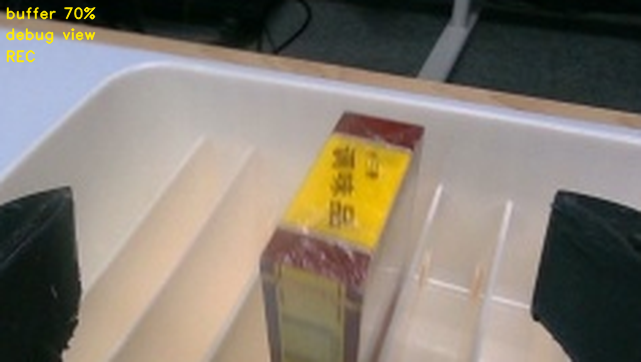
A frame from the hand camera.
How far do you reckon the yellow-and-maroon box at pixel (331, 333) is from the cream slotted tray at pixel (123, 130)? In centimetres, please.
Approximately 15.8 centimetres.
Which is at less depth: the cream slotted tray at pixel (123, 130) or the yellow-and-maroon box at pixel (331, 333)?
The yellow-and-maroon box.
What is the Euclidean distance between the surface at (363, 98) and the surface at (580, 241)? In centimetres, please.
Approximately 15.3 centimetres.
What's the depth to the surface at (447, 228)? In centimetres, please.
Approximately 24.5 centimetres.
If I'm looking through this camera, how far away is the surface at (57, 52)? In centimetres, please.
Approximately 45.5 centimetres.
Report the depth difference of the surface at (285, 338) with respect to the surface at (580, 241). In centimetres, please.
Approximately 5.6 centimetres.
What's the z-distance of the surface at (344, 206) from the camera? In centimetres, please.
Approximately 13.7 centimetres.
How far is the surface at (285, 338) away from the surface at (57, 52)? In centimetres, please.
Approximately 39.9 centimetres.
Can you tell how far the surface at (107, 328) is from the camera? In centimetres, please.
Approximately 20.0 centimetres.
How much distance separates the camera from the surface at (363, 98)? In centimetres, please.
Approximately 23.3 centimetres.
